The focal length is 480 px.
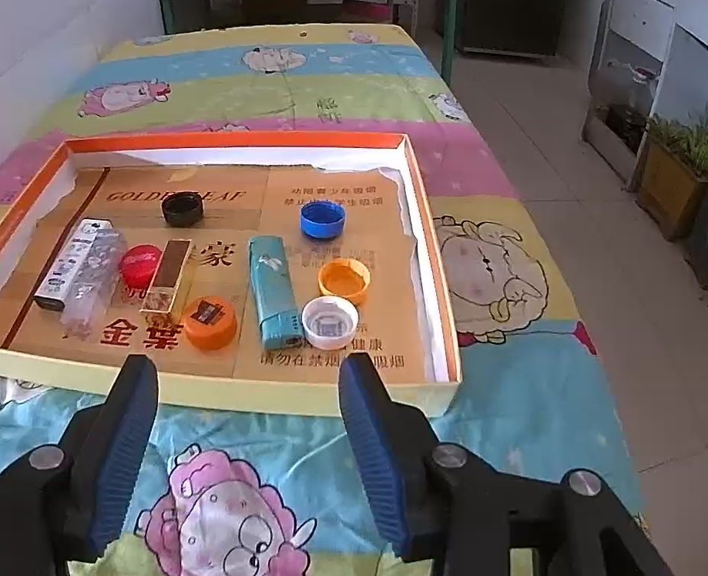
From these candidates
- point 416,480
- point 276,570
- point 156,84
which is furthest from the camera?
point 156,84

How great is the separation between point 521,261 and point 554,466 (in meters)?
0.148

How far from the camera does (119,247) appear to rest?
0.279m

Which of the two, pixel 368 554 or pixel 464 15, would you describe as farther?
pixel 464 15

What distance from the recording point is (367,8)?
1700 millimetres

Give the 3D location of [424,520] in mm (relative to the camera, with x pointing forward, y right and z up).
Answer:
(74, 14, -40)

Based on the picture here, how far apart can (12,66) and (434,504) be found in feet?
1.901

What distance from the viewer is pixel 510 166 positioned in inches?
55.01

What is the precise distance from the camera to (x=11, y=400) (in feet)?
0.691

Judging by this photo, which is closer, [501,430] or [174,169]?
[501,430]

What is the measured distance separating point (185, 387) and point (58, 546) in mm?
156

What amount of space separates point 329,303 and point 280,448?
0.088m

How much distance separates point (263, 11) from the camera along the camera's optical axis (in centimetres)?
170.6

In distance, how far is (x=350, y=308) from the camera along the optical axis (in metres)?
0.264

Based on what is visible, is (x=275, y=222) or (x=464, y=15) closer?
(x=275, y=222)

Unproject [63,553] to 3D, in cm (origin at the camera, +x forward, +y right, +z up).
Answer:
(5.8, -4.4, -4.5)

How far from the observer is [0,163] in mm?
387

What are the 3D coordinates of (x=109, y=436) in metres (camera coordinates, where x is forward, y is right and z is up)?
(0.081, -0.047, -0.031)

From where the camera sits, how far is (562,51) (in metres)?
2.144

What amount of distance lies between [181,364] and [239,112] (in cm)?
30.3

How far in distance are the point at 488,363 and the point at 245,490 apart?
0.146 m

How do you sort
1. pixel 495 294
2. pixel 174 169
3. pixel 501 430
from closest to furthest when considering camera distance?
pixel 501 430, pixel 495 294, pixel 174 169

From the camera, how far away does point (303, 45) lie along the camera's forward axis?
616 mm
